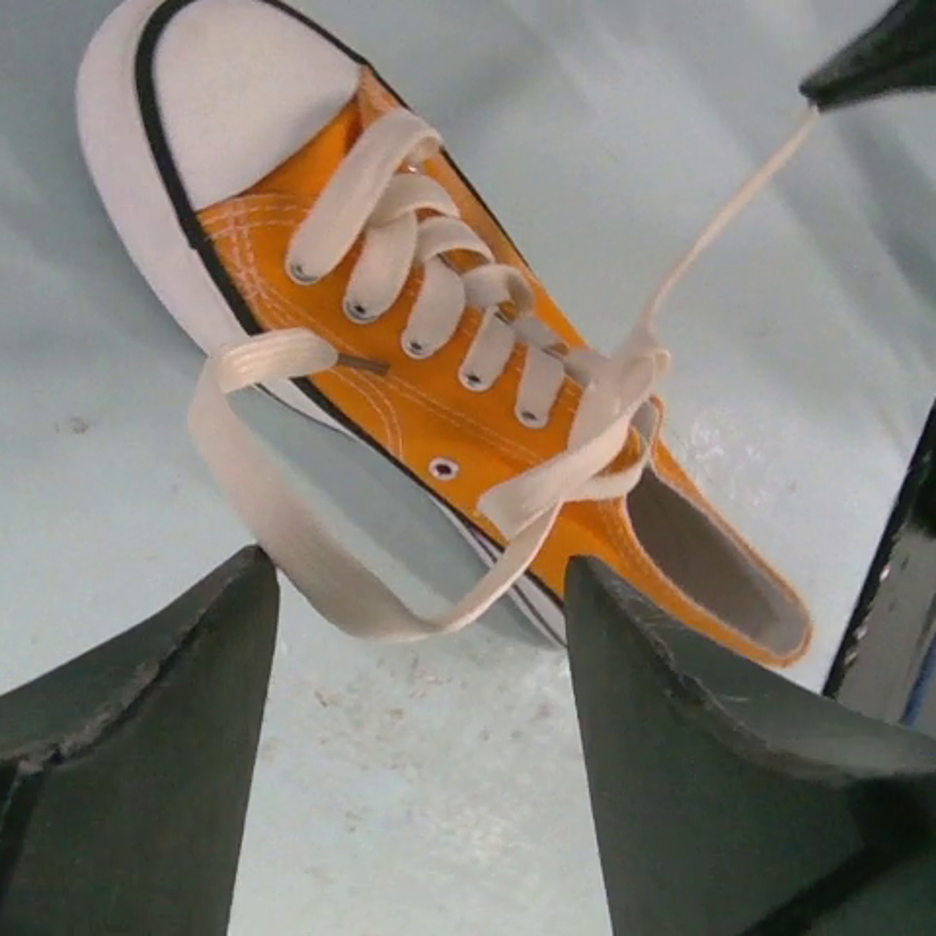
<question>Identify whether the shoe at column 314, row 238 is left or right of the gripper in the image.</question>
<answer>left</answer>
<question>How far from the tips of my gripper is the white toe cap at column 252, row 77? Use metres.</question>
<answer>0.121 m</answer>
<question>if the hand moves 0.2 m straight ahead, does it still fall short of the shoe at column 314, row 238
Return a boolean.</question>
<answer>false</answer>
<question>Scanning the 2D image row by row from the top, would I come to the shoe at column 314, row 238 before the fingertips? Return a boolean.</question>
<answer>true</answer>
